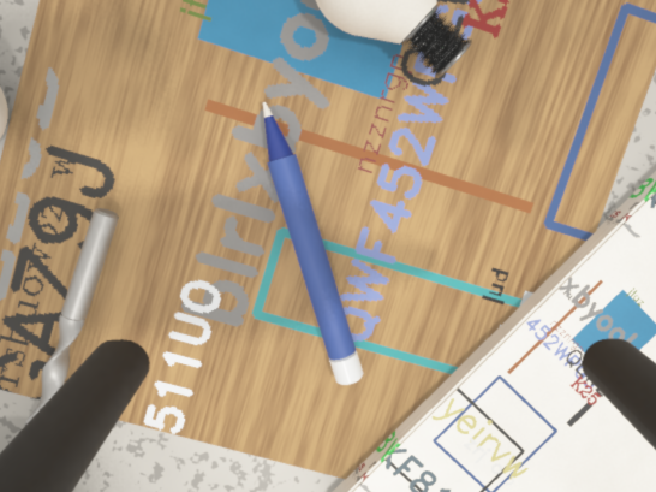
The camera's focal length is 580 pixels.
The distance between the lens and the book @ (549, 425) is 22.3 centimeters.
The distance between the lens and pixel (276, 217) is 21.3 centimeters.
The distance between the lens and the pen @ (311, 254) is 20.5 centimeters.
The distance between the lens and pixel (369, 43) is 20.5 centimeters.
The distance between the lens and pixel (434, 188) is 21.5 centimeters.
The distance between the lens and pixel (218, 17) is 20.0 centimeters.
